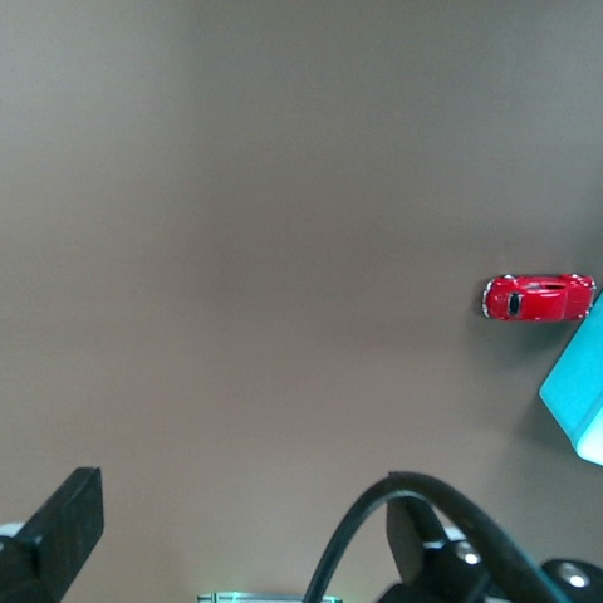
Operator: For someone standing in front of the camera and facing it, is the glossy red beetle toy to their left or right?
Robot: left
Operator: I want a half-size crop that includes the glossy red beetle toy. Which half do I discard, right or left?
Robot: left
